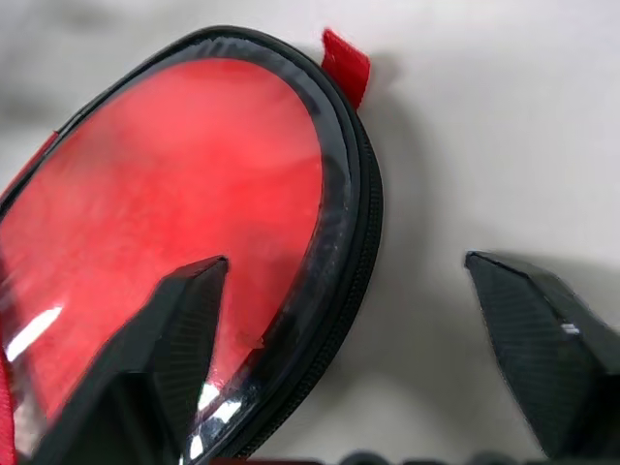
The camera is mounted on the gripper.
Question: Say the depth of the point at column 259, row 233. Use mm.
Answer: approximately 126mm

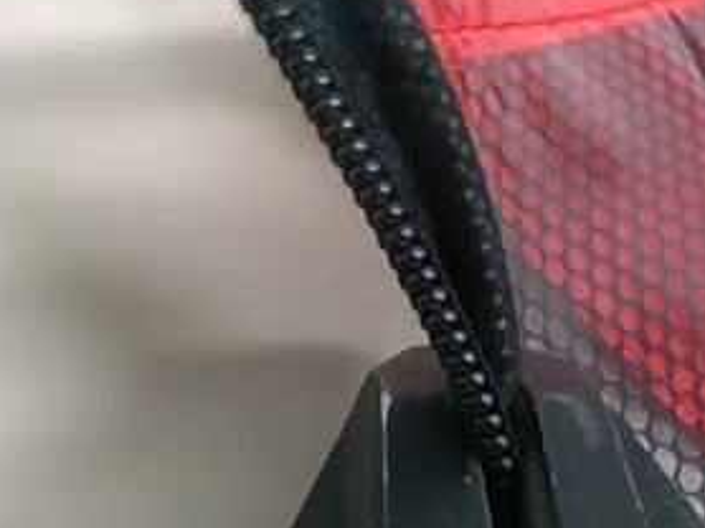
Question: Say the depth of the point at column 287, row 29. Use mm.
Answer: approximately 65mm

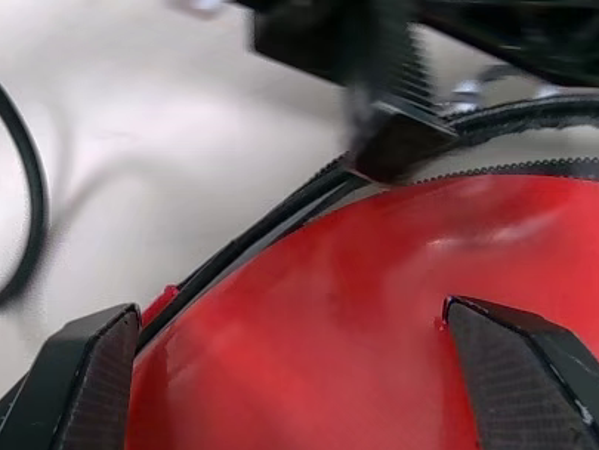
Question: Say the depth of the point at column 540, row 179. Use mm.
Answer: approximately 123mm

